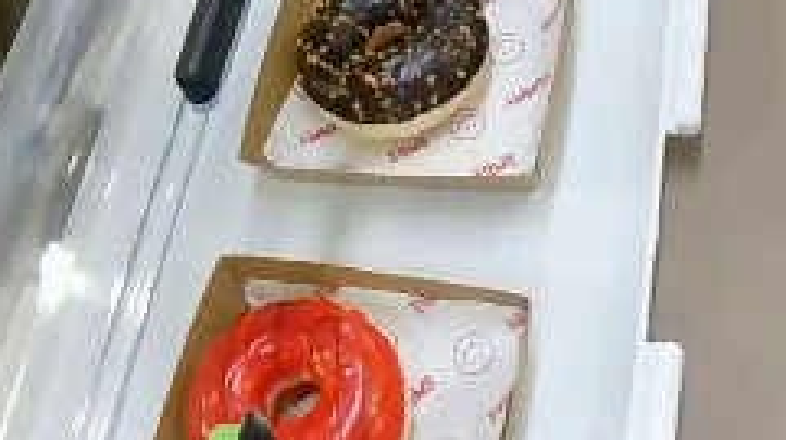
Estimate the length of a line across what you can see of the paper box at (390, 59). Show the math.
True span ≈ 14.3 cm
Edge pixels: (265, 54), (565, 66)
Apparent span = √((565 - 265)² + (66 - 54)²) = 300 px
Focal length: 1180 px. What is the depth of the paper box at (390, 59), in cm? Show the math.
Distance = focal length × true span / apparent span = 1180 × 14.3 / 300 = 56.2 cm
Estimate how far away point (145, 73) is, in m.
0.57
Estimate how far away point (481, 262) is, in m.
0.50
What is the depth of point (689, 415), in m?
0.47
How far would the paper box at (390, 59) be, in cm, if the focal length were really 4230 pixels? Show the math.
Distance = focal length × true span / apparent span = 4230 × 14.3 / 300 = 201.6 cm
